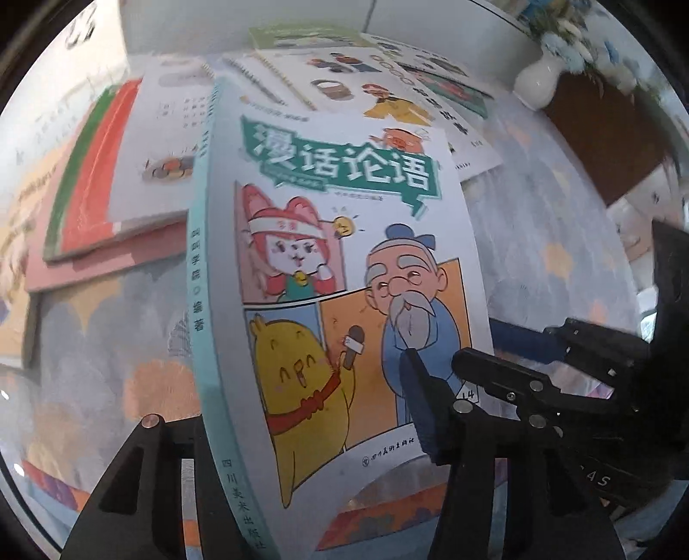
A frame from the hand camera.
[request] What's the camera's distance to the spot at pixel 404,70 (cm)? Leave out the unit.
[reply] 23.4
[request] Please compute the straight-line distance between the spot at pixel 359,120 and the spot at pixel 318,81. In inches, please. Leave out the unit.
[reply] 3.1
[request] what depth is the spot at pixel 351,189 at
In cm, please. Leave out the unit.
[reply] 13.9
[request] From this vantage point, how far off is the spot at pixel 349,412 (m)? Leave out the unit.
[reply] 0.108
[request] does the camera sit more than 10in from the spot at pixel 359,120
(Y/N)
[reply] N
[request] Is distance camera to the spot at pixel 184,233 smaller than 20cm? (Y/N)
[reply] Y
